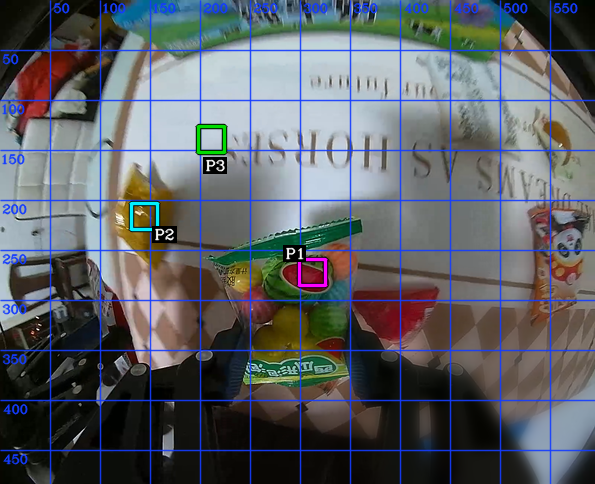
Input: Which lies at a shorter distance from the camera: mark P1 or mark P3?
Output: Mark P1
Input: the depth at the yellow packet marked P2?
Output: Around 21.0 centimetres
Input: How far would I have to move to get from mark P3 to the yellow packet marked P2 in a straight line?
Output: Around 11.1 centimetres
